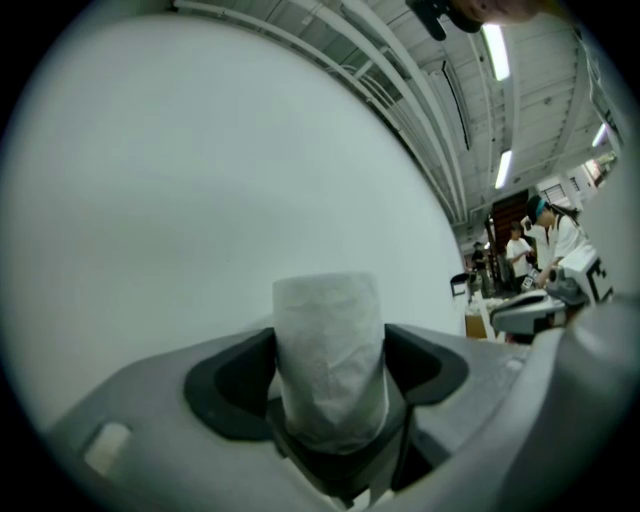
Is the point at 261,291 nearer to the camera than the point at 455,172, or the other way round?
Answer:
The point at 261,291, I think.
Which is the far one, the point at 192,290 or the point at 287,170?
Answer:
Probably the point at 287,170.
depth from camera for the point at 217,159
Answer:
Around 5.5 inches.
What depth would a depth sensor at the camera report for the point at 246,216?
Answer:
It's roughly 6.0 inches from the lens.
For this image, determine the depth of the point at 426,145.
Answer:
Somewhere near 48.4 inches.
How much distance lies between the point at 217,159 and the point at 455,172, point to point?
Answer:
roughly 104.7 inches
